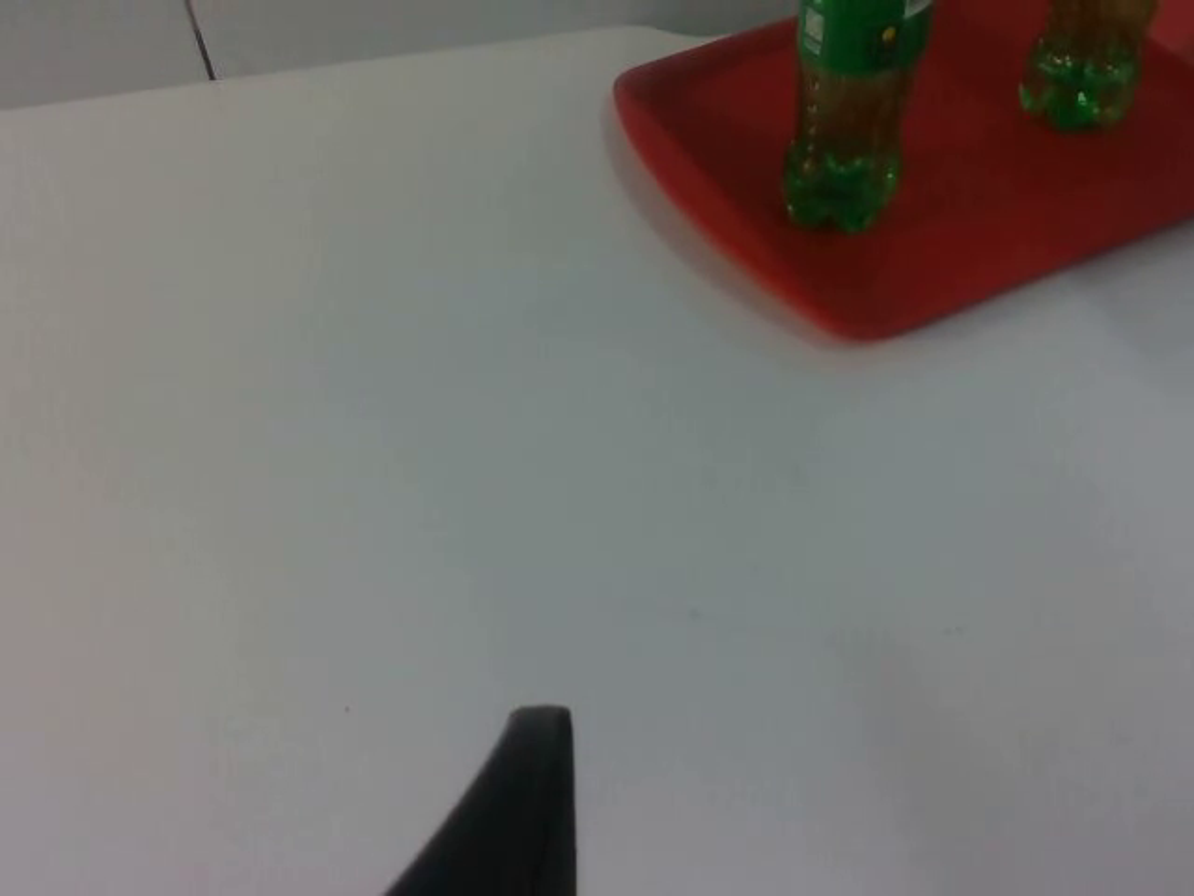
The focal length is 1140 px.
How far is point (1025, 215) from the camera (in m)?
0.614
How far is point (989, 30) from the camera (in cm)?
73.2
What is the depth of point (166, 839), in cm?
41.1
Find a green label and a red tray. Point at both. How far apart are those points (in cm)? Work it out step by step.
Green label: pixel (851, 36), depth ≈ 51.9 cm
Red tray: pixel (1004, 200), depth ≈ 62.3 cm
Offset across the image ≈ 11.6 cm
Depth offset = 62.3 − 51.9 = 10.4 cm
Straight-line distance = √(offset across the image² + depth offset²) = √(11.6² + 10.4²) = 15.6 cm
